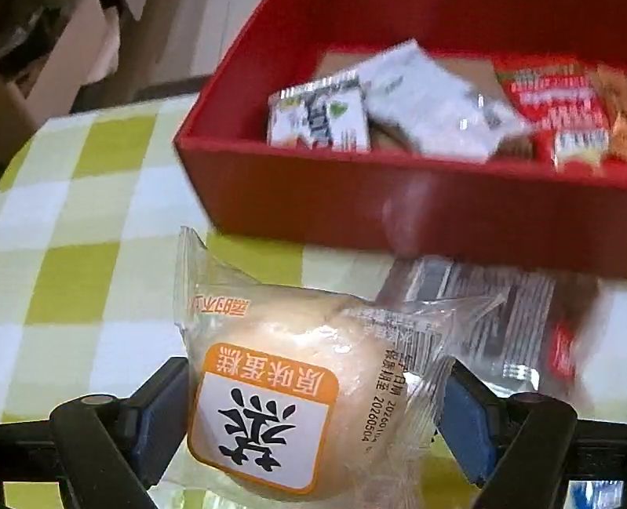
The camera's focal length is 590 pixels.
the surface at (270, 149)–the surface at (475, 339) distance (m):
0.122
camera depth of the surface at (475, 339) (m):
0.245
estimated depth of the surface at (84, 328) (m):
0.305
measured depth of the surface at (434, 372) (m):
0.137
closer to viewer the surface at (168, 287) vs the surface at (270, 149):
surface at (270, 149)
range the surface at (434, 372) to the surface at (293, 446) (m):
0.038
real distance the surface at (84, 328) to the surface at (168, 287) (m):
0.053
